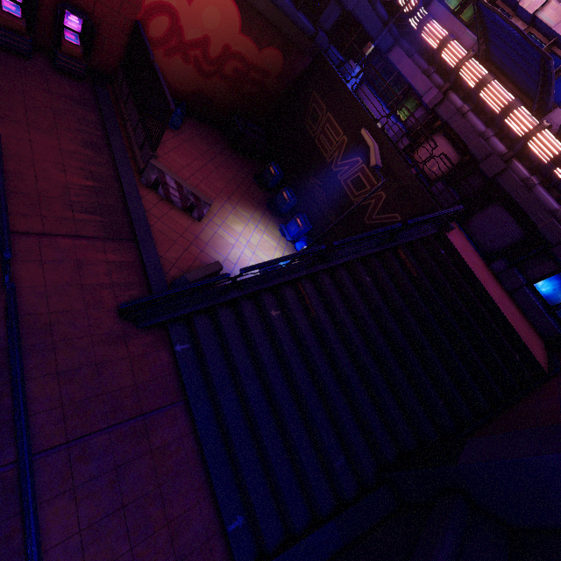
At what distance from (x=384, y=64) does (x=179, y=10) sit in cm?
1245

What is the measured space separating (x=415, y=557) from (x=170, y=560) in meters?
4.57

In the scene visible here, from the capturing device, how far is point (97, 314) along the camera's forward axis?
22.9 feet

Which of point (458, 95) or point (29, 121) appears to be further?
point (458, 95)

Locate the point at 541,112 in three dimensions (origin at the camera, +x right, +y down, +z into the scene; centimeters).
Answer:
(1135, -730, 1220)

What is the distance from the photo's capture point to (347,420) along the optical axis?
301 inches

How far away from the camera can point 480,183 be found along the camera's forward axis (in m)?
14.2

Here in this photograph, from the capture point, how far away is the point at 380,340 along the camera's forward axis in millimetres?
8766

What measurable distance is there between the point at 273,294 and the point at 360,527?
20.3 ft

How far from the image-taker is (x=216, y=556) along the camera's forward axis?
5957 mm

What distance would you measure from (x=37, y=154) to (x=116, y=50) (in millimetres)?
6535

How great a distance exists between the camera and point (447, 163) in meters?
15.3

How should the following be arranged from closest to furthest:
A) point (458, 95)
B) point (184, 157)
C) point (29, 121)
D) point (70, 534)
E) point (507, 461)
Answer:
point (70, 534) < point (507, 461) < point (29, 121) < point (184, 157) < point (458, 95)

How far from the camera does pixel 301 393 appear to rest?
25.3ft

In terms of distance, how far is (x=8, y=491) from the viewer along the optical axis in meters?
4.69

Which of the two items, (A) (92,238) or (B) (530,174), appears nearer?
(A) (92,238)

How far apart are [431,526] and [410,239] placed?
8.36 meters

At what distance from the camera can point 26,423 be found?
14.3 ft

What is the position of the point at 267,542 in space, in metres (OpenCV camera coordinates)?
(-0.28, 5.82, 6.24)

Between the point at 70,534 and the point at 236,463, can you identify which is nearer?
the point at 70,534

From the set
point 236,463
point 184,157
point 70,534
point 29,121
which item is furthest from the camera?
point 184,157

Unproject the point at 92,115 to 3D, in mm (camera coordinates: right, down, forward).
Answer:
(-6960, -6116, 10383)

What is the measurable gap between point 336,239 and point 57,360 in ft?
39.4
